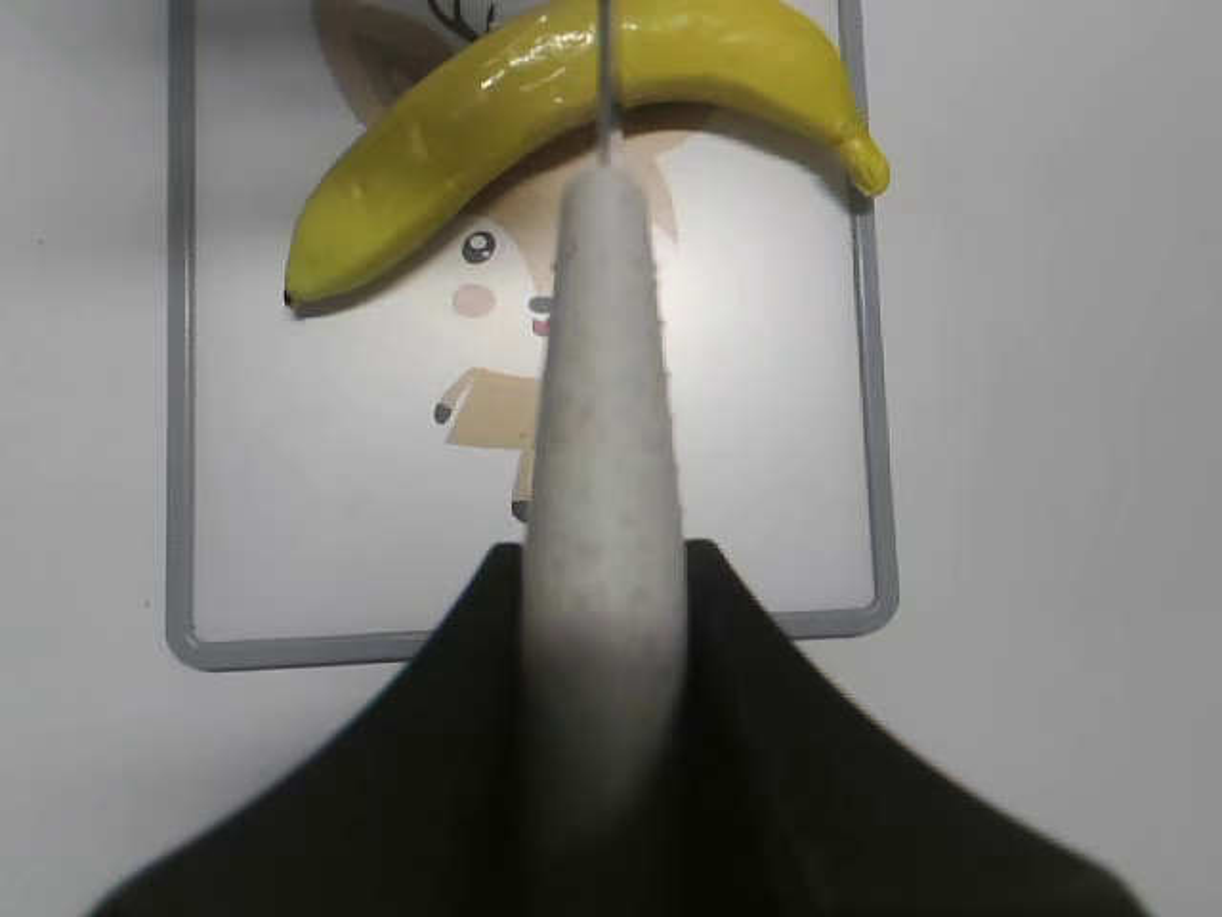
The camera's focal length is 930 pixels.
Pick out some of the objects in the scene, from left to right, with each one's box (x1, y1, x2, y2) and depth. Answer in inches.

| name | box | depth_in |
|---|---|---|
| white tray | [168, 0, 897, 671] | 11.3 |
| yellow banana | [286, 0, 890, 304] | 10.5 |

